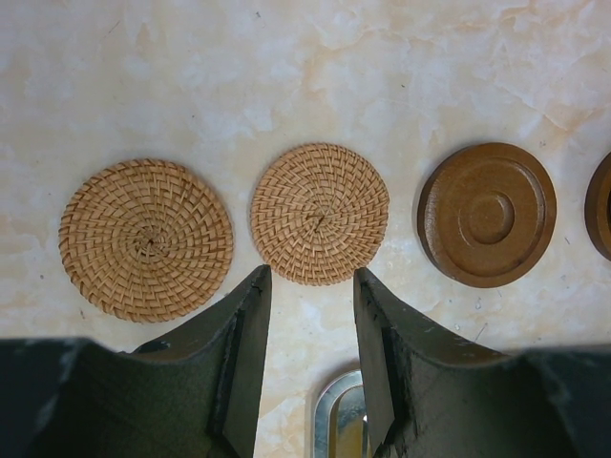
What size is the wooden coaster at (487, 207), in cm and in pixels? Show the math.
Real size: about 10.7 cm
Edge pixels: (486, 144), (486, 286)
Apparent size = 286 - 144 = 142 px
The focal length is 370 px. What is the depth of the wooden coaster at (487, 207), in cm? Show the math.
Depth = focal length * real size / apparent size = 370 * 10.7 / 142 = 27.9 cm
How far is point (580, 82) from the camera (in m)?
0.286
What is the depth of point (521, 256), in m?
0.287
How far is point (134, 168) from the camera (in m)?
0.236
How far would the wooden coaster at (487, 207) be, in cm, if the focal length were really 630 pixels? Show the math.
Depth = focal length * real size / apparent size = 630 * 10.7 / 142 = 47.5 cm
